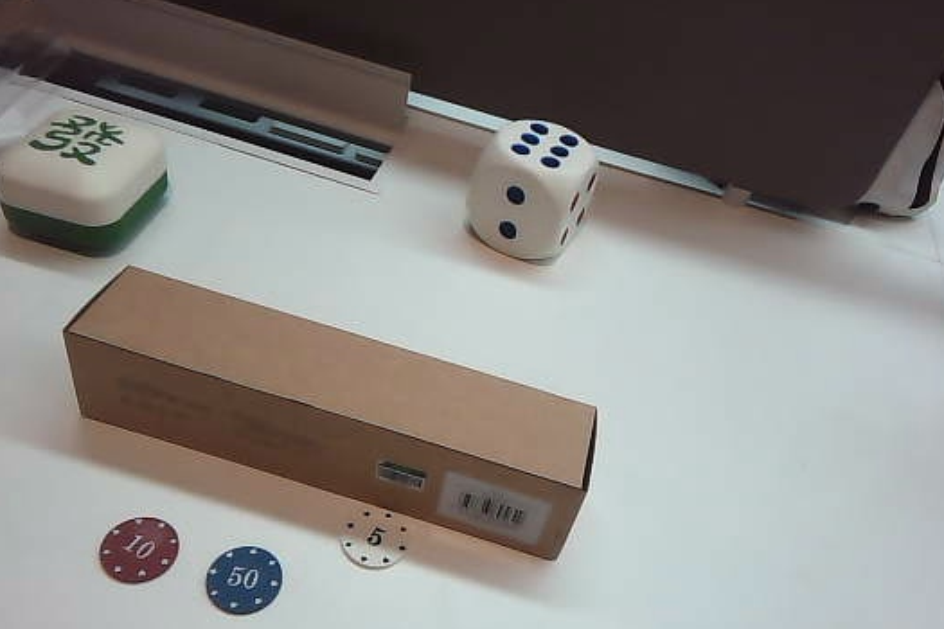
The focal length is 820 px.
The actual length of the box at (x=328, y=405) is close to twenty-nine centimetres.
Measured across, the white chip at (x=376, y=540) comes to four centimetres.
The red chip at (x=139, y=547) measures four centimetres across.
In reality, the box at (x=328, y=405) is nine centimetres wide.
